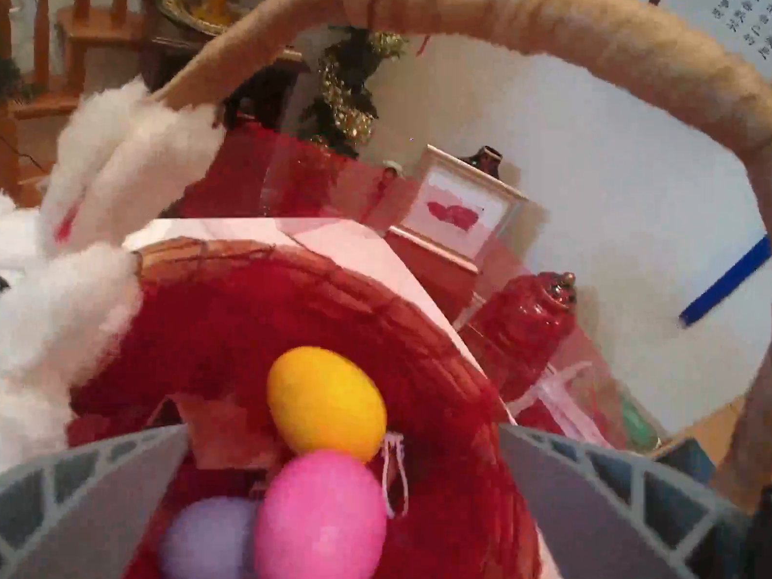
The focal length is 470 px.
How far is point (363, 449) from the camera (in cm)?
17.3
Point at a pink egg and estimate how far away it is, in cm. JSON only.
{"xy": [323, 511], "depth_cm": 13.2}
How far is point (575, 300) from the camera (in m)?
1.212
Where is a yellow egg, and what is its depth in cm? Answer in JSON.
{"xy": [323, 400], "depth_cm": 17.3}
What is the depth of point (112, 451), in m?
0.089
